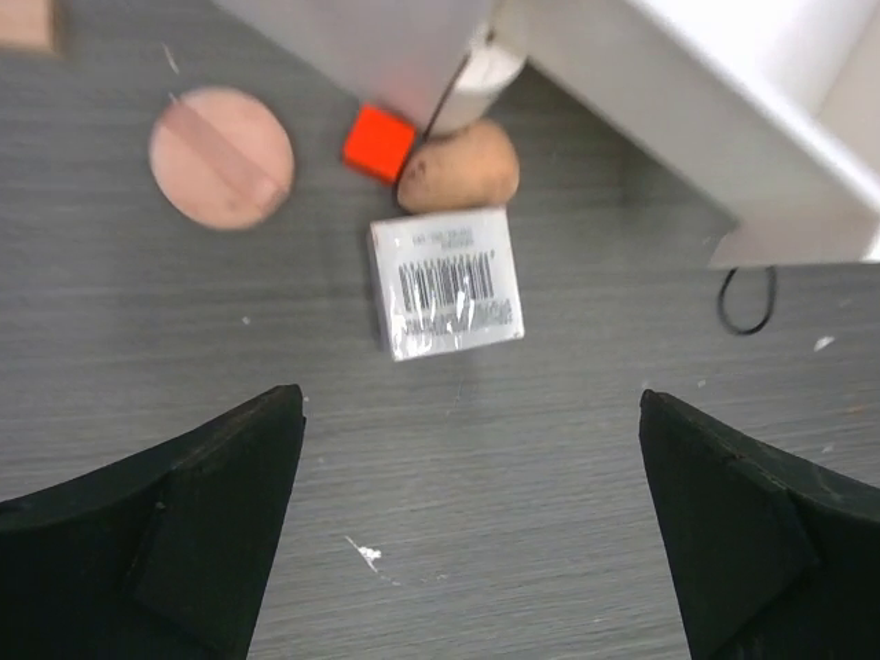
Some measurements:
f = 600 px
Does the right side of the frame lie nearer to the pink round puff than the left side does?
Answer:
no
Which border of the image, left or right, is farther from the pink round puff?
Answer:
right
